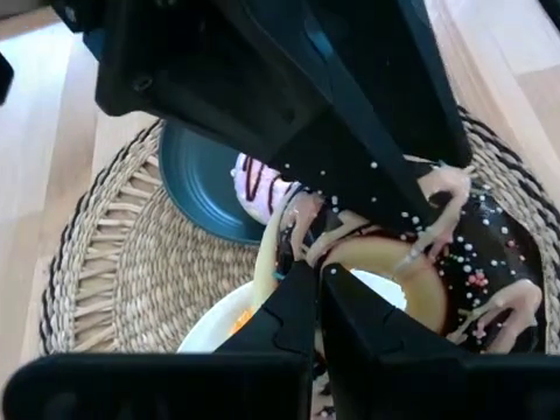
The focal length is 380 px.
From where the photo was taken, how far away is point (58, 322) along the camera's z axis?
294mm

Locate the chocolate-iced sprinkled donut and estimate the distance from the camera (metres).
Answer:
[455, 263], 0.108 metres

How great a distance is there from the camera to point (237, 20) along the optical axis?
0.240 feet

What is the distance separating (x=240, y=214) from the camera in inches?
11.01

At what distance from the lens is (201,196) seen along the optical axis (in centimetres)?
29.2

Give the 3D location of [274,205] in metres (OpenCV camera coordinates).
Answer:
(-0.003, -0.003, 0.249)

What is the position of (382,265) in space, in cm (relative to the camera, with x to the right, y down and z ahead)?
(3.0, 1.6, 11.0)

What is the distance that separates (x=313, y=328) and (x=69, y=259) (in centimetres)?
31.0

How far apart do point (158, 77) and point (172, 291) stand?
0.706 ft

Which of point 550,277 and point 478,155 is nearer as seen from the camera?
point 550,277

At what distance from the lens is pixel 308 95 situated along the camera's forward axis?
7.9 centimetres

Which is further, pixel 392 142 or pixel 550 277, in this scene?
pixel 550 277

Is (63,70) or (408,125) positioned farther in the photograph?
(63,70)

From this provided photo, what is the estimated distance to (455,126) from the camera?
0.11 meters

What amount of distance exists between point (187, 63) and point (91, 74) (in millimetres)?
396

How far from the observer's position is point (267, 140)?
0.306ft

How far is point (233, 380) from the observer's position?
0.04 m

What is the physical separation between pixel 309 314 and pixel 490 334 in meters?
0.07
